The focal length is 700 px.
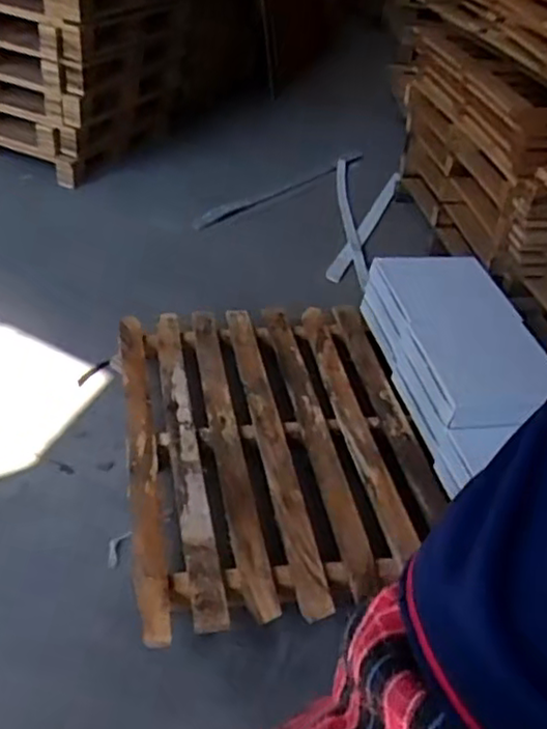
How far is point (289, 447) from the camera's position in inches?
62.66

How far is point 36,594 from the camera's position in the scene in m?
1.375

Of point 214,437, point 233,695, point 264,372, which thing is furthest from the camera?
point 264,372

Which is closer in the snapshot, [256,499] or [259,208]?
[256,499]

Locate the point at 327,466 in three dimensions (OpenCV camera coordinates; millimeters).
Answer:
(120, 224, 1536)

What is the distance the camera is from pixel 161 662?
1.314 m

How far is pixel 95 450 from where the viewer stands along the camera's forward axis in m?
1.684

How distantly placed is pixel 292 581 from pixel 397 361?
2.104ft

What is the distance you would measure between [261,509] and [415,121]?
1825 mm

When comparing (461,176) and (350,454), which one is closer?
(350,454)

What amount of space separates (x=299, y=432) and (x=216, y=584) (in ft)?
1.534

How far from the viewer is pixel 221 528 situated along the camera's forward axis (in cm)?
140.2

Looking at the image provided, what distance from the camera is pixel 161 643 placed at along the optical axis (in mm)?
1203

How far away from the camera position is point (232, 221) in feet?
8.867

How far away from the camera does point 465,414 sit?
1.501 meters

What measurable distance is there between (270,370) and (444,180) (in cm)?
108.0

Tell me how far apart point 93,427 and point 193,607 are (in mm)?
607

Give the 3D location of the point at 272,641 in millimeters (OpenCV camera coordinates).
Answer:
(-1, 516, 1298)

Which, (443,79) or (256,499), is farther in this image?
(443,79)

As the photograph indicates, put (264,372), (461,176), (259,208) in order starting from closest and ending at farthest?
(264,372)
(461,176)
(259,208)

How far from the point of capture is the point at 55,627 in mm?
1338

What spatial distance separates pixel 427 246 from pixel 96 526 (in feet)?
5.921

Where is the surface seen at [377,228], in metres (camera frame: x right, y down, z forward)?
(0.400, -0.521, 2.682)
